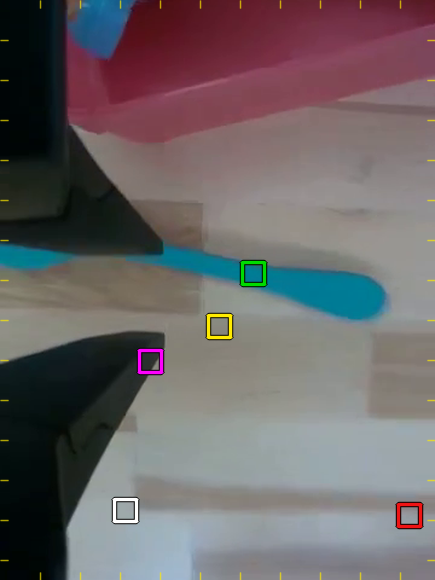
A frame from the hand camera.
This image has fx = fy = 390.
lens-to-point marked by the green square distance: 161mm
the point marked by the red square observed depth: 183mm
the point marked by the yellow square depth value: 167mm
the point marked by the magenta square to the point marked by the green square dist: 74mm
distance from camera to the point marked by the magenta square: 98mm
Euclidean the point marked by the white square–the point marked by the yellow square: 92mm
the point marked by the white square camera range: 177mm
